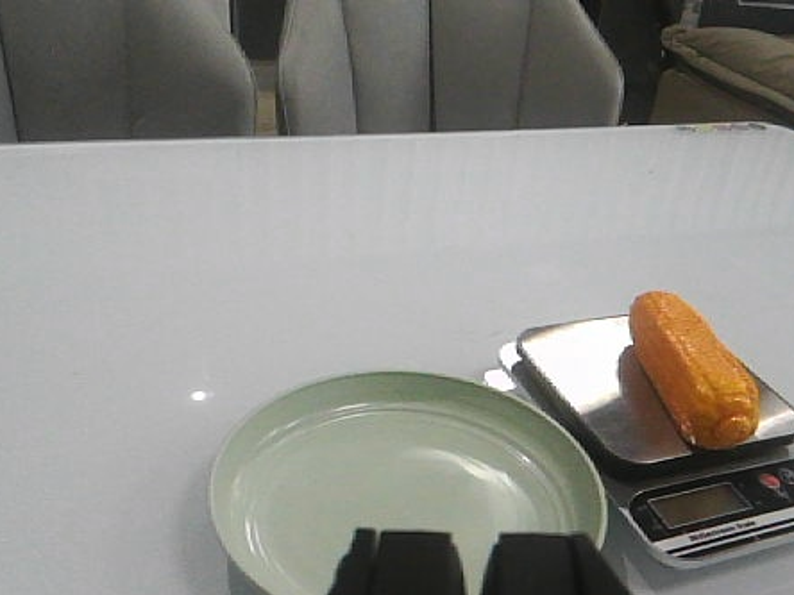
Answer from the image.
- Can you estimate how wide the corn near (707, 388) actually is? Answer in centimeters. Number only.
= 4.5
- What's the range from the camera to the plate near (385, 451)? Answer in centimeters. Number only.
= 49.0
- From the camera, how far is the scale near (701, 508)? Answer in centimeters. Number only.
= 45.9
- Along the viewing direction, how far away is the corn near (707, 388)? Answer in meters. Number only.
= 0.463
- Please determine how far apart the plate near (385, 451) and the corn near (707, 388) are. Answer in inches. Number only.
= 7.0
